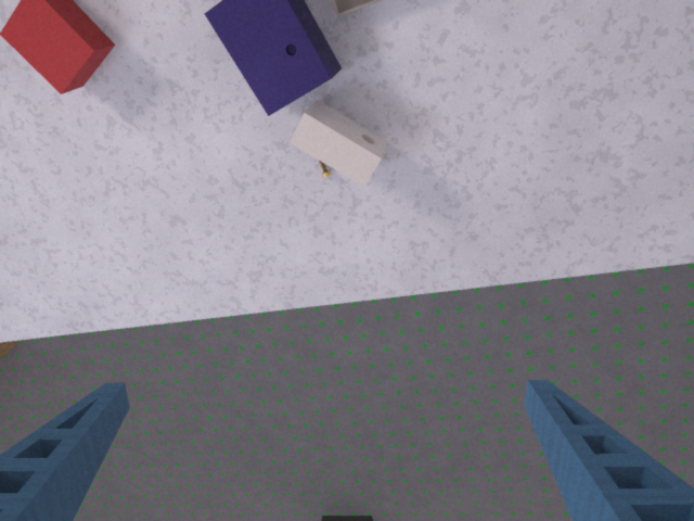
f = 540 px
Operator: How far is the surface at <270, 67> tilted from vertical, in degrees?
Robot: 90
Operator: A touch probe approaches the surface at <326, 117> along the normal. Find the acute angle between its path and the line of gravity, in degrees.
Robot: 90
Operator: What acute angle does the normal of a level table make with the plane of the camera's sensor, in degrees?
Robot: 59
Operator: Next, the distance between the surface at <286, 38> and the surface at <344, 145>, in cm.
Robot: 8
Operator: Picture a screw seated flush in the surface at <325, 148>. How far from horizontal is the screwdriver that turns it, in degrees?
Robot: 90
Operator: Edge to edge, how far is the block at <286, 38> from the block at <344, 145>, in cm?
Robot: 1
